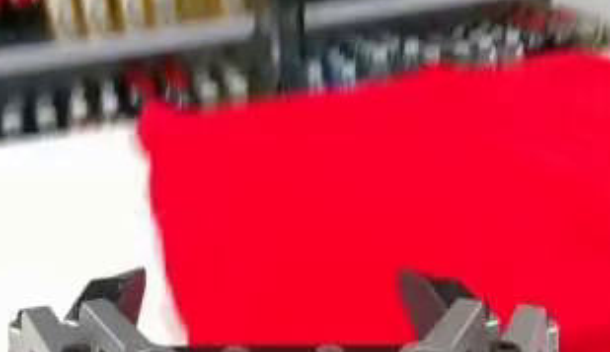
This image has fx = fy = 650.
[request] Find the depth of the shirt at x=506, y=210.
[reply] roughly 0.364 m
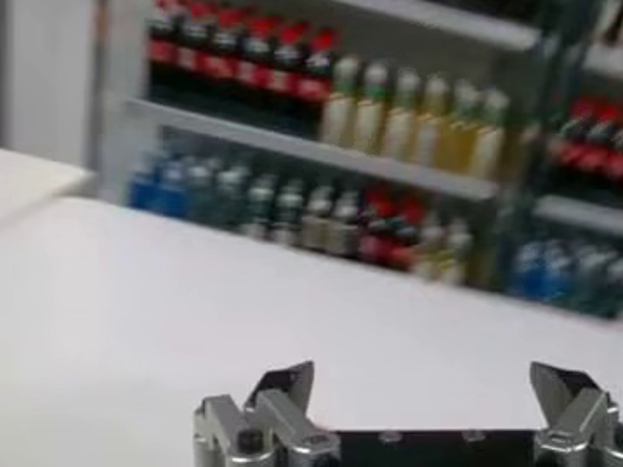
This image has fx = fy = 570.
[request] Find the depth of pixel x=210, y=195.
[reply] roughly 1.451 m
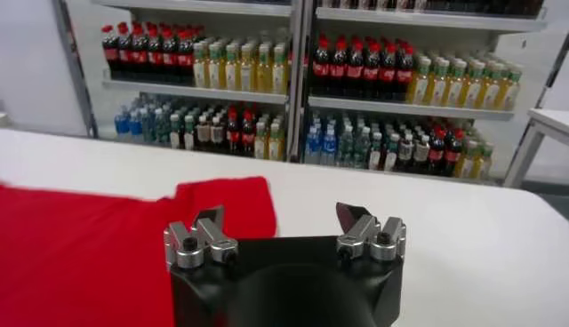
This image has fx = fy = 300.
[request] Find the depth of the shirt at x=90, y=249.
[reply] roughly 0.356 m
